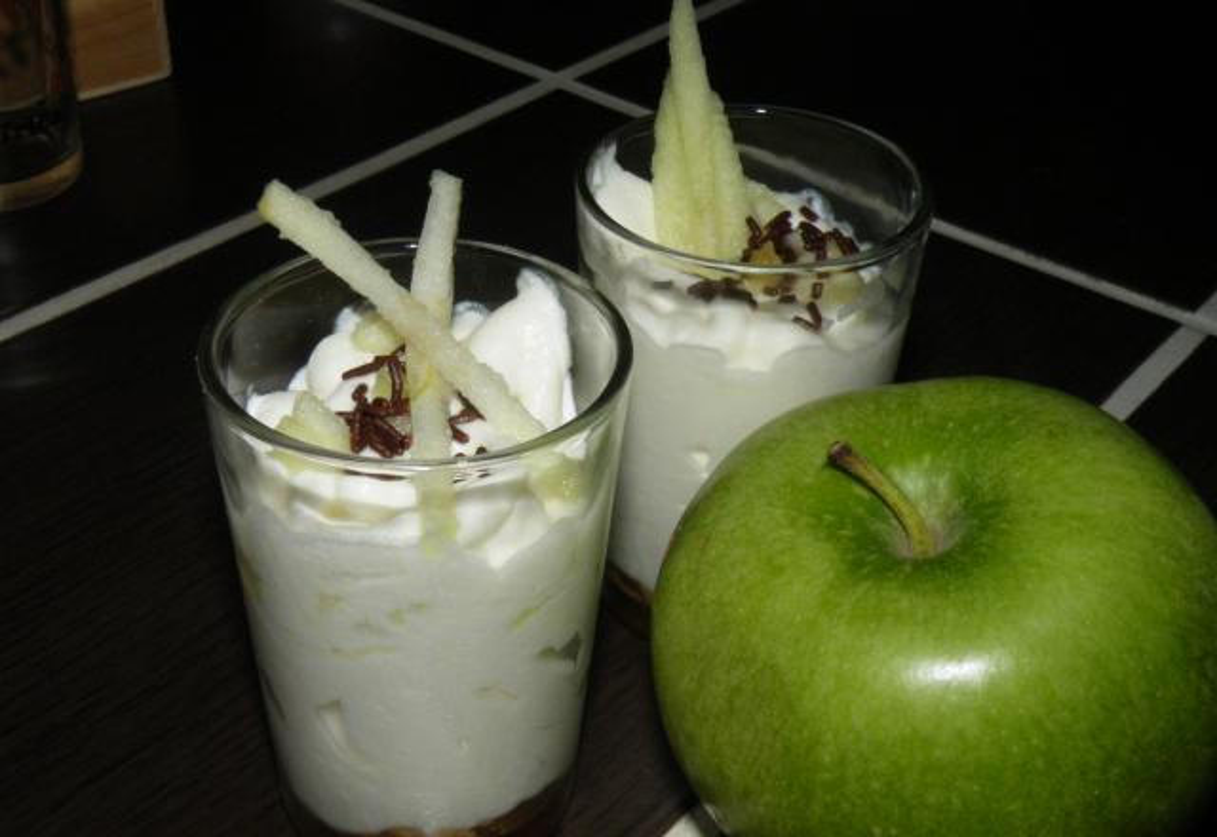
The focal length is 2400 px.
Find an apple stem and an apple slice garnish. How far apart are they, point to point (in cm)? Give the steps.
Apple stem: at (887, 497), depth: about 35.6 cm
Apple slice garnish: at (421, 366), depth: about 35.5 cm
Offset in the image plane: about 7.2 cm
Depth offset = 35.6 - 35.5 = 0.1 cm
Straight-line distance = sqrt(offset in the image plane^2 + depth offset^2) = sqrt(7.2^2 + 0.1^2) = 7.2 cm
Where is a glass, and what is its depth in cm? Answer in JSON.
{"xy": [736, 328], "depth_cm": 39.7}
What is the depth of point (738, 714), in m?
0.350
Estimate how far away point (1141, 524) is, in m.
0.348
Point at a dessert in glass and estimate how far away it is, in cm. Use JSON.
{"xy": [417, 539], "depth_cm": 33.8}
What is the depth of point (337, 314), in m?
0.385
